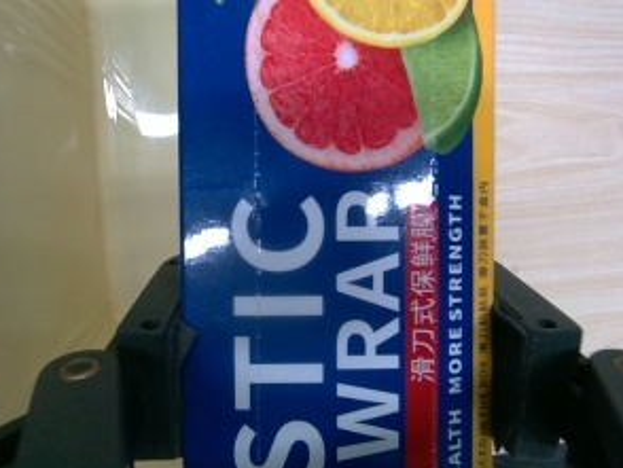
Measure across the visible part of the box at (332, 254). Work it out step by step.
Physical span ≈ 5.4 cm
Opposite edges: (181, 254), (492, 254)
Span in pixels = 492 - 181 = 311 px
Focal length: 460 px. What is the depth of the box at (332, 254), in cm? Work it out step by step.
Depth = focal length * physical span / span in pixels = 460 * 5.4 / 311 = 8.0 cm
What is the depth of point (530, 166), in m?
0.330
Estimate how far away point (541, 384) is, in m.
0.074
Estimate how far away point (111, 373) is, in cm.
6.6
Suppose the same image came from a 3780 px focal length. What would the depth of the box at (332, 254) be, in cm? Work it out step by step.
Depth = focal length * physical span / span in pixels = 3780 * 5.4 / 311 = 65.6 cm
